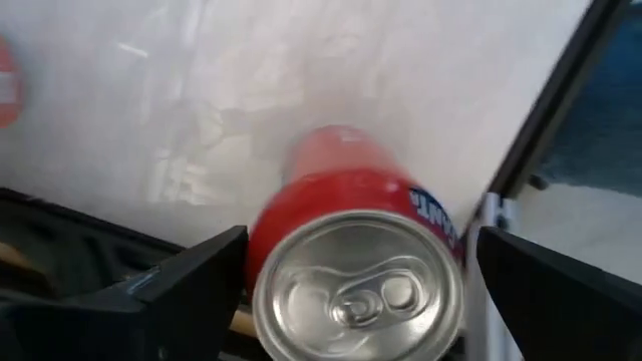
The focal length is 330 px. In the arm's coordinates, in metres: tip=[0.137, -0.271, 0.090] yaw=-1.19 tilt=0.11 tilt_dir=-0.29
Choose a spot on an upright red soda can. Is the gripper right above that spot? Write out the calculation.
Upright red soda can: pixel (357, 250)
Spot straight below the gripper: (353, 240)
Gap right in the image: about -0.003 m
Gap up in the image: about 0.007 m, after correcting for the viewing angle (in raw pixels, the point is below the landing spot)
Image right, in the arm's axes = (cos(yaw), sin(yaw)) = (cos(-1.19), sin(-1.19)) = (0.372, -0.928)
Image up, in the arm's axes = (-sin(yaw), cos(yaw)) = (0.928, 0.372)
Move = gap right * image right + gap up * image up = -0.003 * (0.372, -0.928) + 0.007 * (0.928, 0.372) = (0.005, 0.005) m
New position = tip + move = (0.137, -0.271) + (0.005, 0.005) = (0.142, -0.266) m
Distance to move = sqrt(0.005^2 + 0.005^2) = 0.007 m
Lined up (within 0.02 m)? 0.007 < 0.02, so yes
